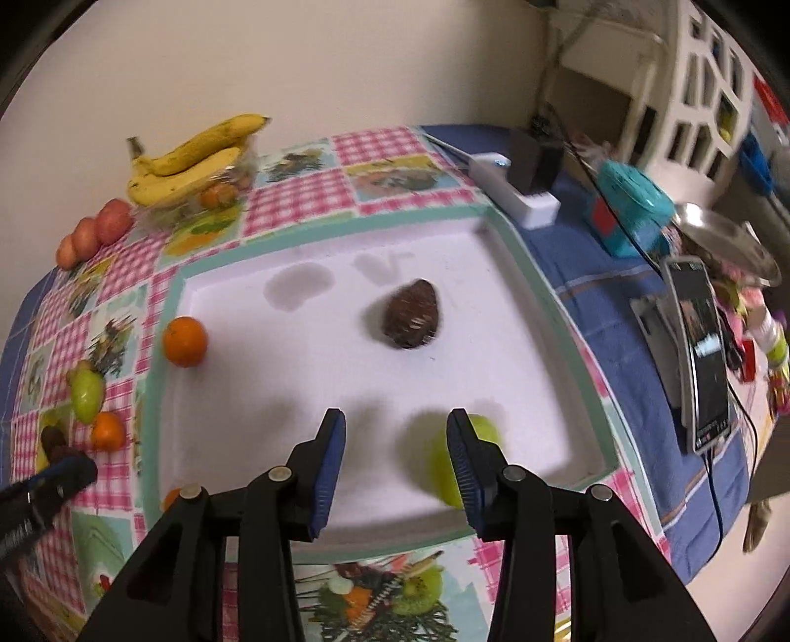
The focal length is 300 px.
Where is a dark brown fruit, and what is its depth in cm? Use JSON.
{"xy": [413, 308], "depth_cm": 18.5}
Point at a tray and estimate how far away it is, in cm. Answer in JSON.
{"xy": [289, 308], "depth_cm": 22.5}
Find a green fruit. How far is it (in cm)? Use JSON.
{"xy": [445, 484], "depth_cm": 15.2}
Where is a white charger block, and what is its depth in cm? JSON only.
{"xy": [536, 210], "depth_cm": 26.1}
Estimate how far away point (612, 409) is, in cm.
17.6
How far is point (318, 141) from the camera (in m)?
0.398
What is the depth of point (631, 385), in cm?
18.1
